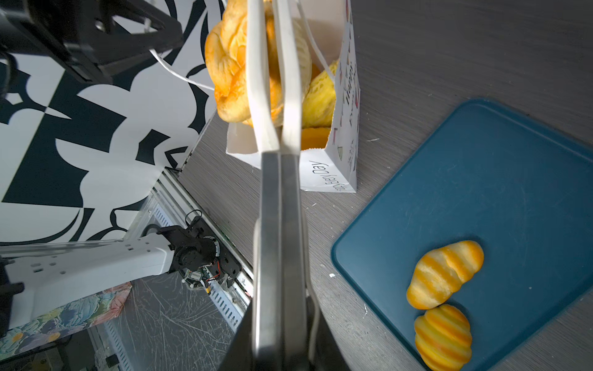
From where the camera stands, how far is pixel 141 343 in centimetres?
59.8

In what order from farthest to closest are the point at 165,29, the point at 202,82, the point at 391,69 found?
the point at 202,82
the point at 391,69
the point at 165,29

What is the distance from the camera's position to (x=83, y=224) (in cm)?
59.3

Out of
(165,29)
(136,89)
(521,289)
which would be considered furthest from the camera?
(136,89)

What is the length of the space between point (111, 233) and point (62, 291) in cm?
49.2

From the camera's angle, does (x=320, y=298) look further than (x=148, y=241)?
Yes

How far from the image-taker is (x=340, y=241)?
0.42 meters

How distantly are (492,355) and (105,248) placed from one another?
0.61m

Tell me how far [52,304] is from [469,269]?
0.57m

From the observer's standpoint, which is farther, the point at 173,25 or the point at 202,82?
the point at 202,82

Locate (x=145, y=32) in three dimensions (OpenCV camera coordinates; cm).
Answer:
(-13.0, -13.8, 19.6)

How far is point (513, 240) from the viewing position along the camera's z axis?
313 mm

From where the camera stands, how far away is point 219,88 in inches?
4.91

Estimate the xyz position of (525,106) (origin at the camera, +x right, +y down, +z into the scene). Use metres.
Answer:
(0.391, -0.122, 0.335)

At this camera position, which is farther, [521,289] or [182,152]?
[182,152]

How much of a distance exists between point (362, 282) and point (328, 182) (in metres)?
0.20

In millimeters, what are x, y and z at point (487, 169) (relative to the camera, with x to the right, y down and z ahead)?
(333, -28, 338)

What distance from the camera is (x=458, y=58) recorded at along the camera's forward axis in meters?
0.38

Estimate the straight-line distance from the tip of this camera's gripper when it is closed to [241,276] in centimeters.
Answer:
44.9

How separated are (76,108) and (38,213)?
26.7cm

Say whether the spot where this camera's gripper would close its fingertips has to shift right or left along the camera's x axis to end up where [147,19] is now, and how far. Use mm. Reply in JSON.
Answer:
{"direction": "left", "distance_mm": 124}

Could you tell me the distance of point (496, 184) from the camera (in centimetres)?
33.1

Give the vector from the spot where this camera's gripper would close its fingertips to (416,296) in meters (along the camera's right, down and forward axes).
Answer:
(0.213, 0.110, 0.234)

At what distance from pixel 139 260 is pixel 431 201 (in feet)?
1.66

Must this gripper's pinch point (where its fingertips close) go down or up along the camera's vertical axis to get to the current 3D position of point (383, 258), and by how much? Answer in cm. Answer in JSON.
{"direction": "down", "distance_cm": 7.1}

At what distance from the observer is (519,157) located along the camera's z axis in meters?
0.32

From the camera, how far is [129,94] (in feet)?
1.66
